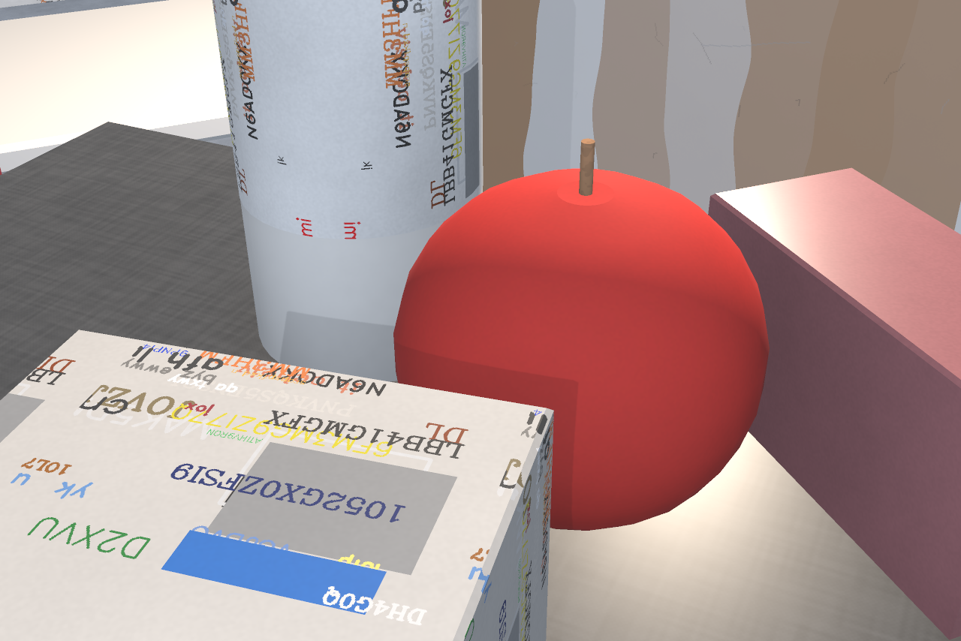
Input: Quick one: depth of point column 232, row 272 in centimeters?
Output: I'd estimate 31.5 cm.
Input: Quick one: depth of point column 96, row 401 in centimeters?
Output: I'd estimate 14.1 cm.
Input: Quick one: depth of point column 556, row 630 in centimeters?
Output: I'd estimate 20.1 cm.
Input: Quick one: depth of point column 822, row 296 in centimeters?
Output: I'd estimate 21.3 cm.
Input: Quick one: depth of point column 21, row 518 in centimeters?
Output: I'd estimate 12.2 cm.
Input: Quick one: depth of point column 915, row 215 in centimeters?
Output: I'd estimate 23.3 cm.
